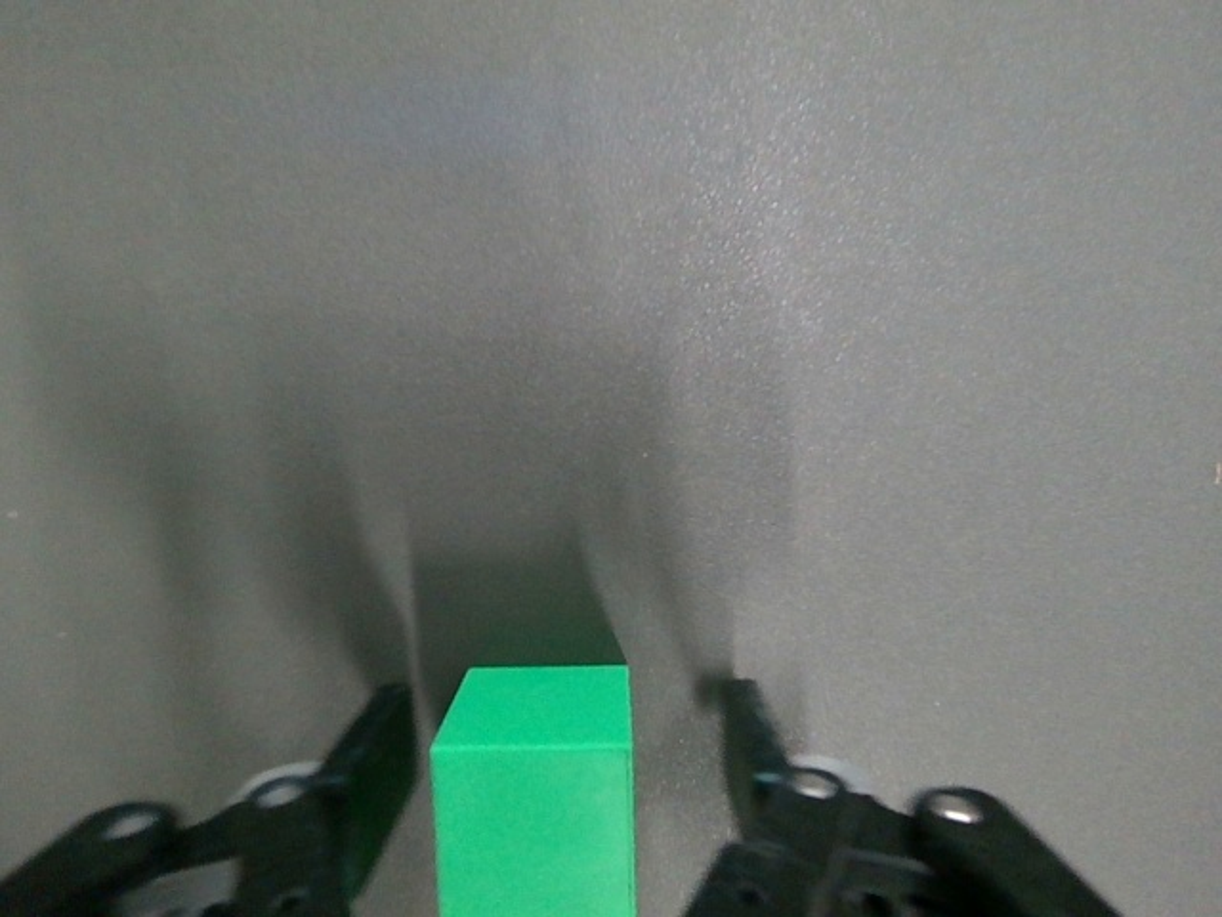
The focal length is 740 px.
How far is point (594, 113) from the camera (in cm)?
14.3
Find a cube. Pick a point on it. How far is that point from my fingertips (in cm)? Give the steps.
Where the fingertips would meet: at (570, 746), depth: about 16.4 cm
Cube: at (537, 803), depth: about 12.3 cm
Ahead = object depth - fingertip depth = 12.3 - 16.4 = -4.1 cm
Right of the fingertips: about -0.3 cm
Down from the fingertips: about -0.6 cm
Total distance = sqrt(ahead^2 + right^2 + down^2) = sqrt((-4.1)^2 + (-0.3)^2 + (-0.6)^2) = 4.2 cm
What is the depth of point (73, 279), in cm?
14.5
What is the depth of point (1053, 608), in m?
0.156
